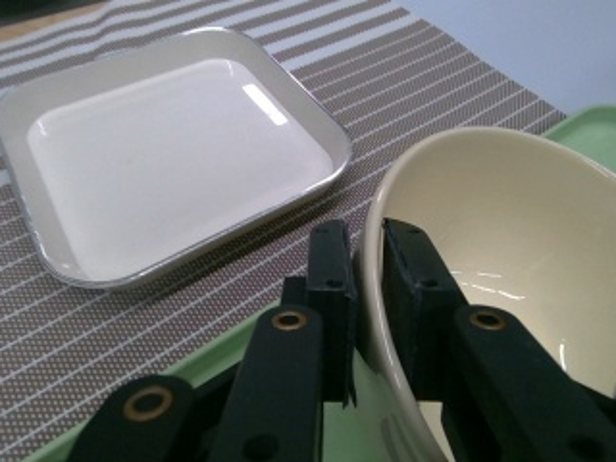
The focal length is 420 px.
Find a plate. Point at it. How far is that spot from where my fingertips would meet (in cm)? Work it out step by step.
Where the fingertips would meet: pixel (357, 259), depth ≈ 11.4 cm
Plate: pixel (153, 145), depth ≈ 22.9 cm
Forward = object depth − fingertip depth = 22.9 − 11.4 = 11.5 cm
Right of the fingertips ≈ -10.2 cm
Down from the fingertips ≈ -5.5 cm
Distance = √(forward² + right² + down²) = √(11.5² + (-10.2)² + (-5.5)²) = 16.3 cm
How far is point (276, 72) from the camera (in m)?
0.252
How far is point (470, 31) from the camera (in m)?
0.320
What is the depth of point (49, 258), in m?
0.169
